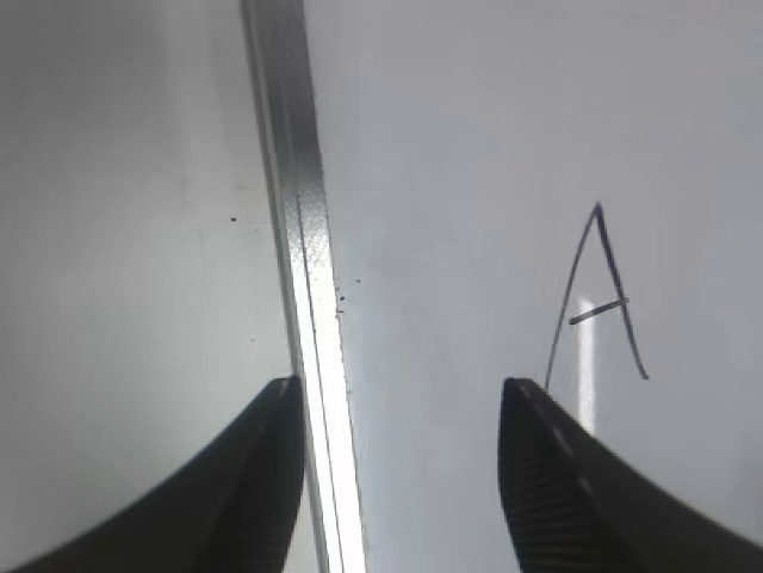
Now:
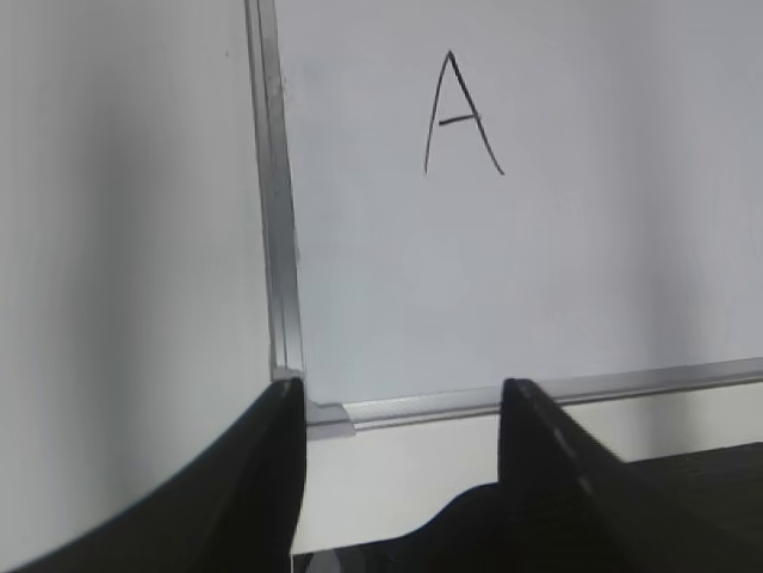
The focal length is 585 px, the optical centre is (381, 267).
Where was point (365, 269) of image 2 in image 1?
[459, 544]
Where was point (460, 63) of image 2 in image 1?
[609, 223]
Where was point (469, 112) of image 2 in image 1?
[612, 299]
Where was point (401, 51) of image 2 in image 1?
[524, 218]
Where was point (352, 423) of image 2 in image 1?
out of view
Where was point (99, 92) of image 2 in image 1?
[19, 366]
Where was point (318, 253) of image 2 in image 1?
[397, 540]
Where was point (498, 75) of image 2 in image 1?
[660, 233]
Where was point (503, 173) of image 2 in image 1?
[647, 377]
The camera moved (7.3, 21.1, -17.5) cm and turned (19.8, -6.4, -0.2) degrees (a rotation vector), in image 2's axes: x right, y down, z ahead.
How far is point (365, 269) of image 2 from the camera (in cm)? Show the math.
Same point in image 1: (459, 544)
Lens distortion: small
With the camera's turn undone = (459, 544) rotated by (-19.8, 6.4, 0.2) degrees = (558, 869)
Disparity in y = 869 - 269 = 600 px
Pixels from centre = 869 - 267 = 602 px
Depth = (focal length · move down - pixels from centre · move ahead) / disparity = (585 · 21.1 - 602 · (-17.5)) / 600 = (12343.5 - (-10535)) / 600 = 22878.5 / 600 = 38.1 cm
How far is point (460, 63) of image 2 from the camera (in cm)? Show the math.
Same point in image 1: (609, 223)
Lens distortion: small
With the camera's turn undone = (609, 223) rotated by (-19.8, 6.4, 0.2) degrees = (698, 434)
Disparity in y = 434 - 63 = 371 px
Pixels from centre = 434 - 267 = 167 px
Depth = (focal length · move down - pixels from centre · move ahead) / disparity = (585 · 21.1 - 167 · (-17.5)) / 371 = (12343.5 - (-2922.5)) / 371 = 15266 / 371 = 41.1 cm
